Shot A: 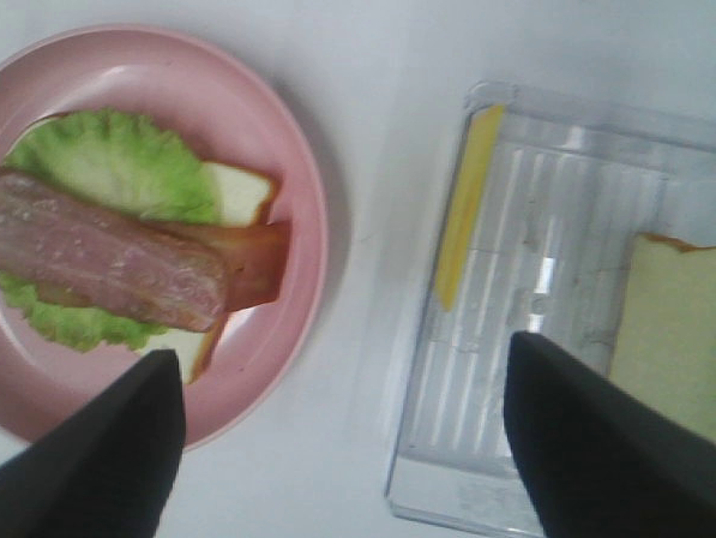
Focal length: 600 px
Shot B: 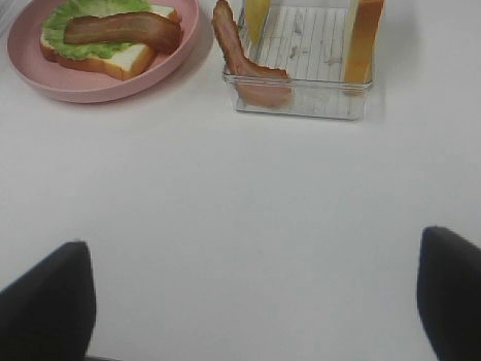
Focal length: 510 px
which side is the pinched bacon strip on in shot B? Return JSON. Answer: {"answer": "left"}
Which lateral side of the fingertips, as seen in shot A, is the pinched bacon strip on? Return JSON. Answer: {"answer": "left"}
